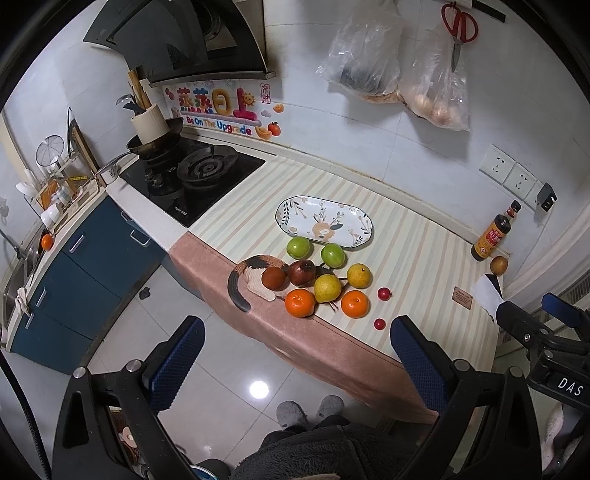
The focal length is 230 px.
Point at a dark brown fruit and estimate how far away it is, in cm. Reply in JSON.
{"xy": [273, 277], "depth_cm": 50.7}
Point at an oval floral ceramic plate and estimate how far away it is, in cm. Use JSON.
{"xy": [322, 220], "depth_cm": 64.9}
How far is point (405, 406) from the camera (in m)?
0.394
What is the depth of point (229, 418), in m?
0.932
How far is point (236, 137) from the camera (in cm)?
90.0
